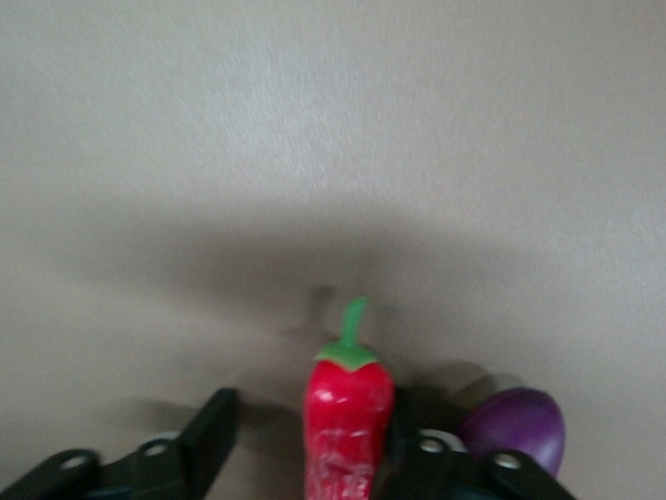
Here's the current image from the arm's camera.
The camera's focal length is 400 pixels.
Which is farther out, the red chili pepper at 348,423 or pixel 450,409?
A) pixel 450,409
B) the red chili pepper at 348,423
A)
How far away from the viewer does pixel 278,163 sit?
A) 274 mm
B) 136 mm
B)
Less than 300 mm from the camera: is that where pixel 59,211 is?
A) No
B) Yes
B)
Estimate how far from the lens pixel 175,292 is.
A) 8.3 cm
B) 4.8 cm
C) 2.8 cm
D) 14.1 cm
D)
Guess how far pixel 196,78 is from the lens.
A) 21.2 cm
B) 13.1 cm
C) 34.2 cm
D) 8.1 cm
B)
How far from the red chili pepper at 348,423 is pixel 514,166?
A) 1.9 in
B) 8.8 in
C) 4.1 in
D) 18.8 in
C)
